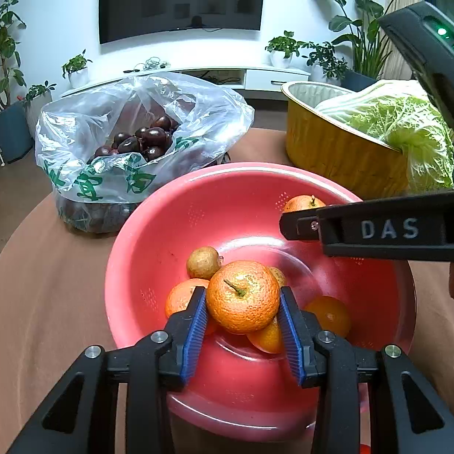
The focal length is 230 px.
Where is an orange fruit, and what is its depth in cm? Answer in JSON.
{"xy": [243, 289], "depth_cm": 10.2}
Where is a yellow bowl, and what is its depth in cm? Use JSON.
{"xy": [321, 145], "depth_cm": 23.8}
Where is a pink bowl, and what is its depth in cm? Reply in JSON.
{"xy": [243, 393], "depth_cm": 10.2}
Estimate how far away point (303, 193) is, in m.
0.189
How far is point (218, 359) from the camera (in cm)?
13.3
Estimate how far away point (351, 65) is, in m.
1.499
